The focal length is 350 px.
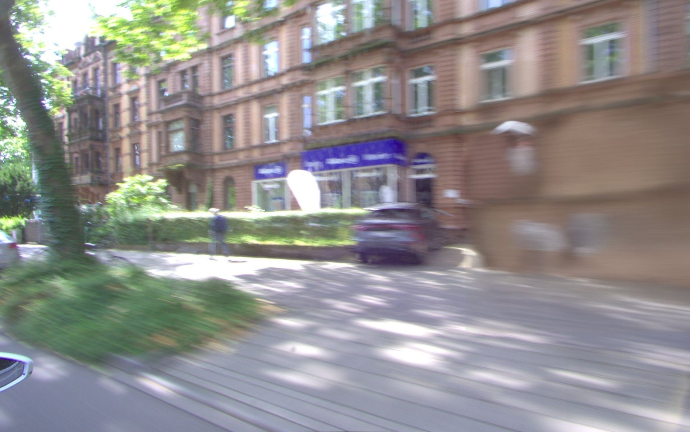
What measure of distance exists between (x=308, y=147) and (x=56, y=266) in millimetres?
11832

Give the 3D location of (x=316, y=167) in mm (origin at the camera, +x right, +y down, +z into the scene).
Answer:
(-1370, -2546, 16956)

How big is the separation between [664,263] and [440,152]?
9332 mm

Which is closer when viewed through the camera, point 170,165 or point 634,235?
point 634,235

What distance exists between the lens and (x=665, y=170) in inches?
453

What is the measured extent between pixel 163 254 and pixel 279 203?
7855mm

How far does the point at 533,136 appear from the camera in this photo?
44.8 ft

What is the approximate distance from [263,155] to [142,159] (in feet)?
42.1

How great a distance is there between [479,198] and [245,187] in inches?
538

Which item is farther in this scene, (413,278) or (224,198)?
(224,198)

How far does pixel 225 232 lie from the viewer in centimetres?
1230

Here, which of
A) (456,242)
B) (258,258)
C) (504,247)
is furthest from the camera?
(456,242)

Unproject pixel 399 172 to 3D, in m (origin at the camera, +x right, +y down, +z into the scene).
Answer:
(2.50, -2.20, 16.15)

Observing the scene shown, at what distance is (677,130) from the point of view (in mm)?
11358

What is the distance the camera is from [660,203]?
7.72m

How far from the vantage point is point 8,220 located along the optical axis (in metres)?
26.3

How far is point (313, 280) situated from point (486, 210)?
1011 centimetres

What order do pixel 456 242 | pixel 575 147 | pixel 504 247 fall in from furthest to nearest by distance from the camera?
1. pixel 575 147
2. pixel 456 242
3. pixel 504 247

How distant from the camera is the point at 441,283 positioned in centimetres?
728

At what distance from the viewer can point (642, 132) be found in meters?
12.0

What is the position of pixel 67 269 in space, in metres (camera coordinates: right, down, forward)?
(-5.52, 0.88, 7.02)

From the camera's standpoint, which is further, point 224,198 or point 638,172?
point 224,198

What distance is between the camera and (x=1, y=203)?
29926 mm
